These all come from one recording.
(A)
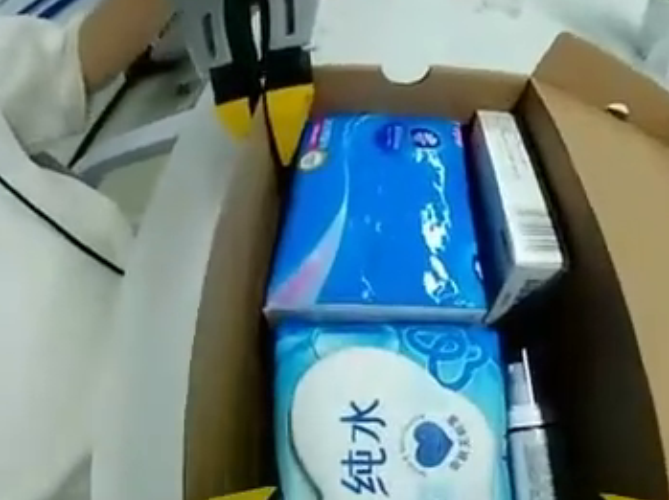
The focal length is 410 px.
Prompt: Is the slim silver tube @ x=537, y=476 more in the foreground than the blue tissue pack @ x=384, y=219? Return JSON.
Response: {"value": true}

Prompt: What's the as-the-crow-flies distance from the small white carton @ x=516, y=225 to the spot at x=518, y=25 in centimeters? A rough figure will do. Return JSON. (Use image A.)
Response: {"value_cm": 47}

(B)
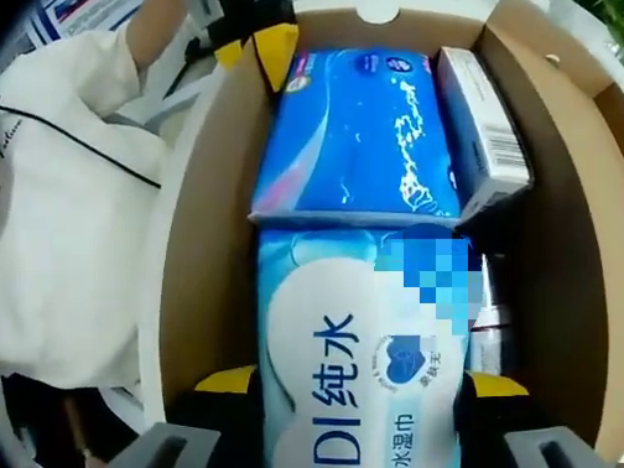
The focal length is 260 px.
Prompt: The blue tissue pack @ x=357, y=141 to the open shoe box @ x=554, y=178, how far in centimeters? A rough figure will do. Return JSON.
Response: {"value_cm": 9}

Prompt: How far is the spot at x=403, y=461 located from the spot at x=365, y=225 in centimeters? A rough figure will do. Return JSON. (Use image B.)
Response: {"value_cm": 10}

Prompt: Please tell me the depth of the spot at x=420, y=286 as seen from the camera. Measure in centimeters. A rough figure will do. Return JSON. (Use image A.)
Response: {"value_cm": 17}

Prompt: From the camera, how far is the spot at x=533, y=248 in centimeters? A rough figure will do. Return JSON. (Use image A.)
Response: {"value_cm": 17}

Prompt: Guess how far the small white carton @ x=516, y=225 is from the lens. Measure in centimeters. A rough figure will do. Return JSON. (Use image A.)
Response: {"value_cm": 17}

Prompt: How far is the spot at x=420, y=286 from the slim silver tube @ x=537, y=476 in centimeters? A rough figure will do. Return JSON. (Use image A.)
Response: {"value_cm": 10}

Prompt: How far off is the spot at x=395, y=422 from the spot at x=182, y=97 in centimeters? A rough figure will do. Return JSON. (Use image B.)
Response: {"value_cm": 54}

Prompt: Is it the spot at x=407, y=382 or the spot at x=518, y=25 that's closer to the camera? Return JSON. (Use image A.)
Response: {"value": "spot at x=407, y=382"}

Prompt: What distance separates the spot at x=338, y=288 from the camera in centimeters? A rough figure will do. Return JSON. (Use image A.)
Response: {"value_cm": 17}

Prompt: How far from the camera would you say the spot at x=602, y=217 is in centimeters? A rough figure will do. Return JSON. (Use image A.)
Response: {"value_cm": 15}

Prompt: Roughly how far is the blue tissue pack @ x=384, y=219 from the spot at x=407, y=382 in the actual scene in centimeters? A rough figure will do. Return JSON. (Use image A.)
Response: {"value_cm": 8}

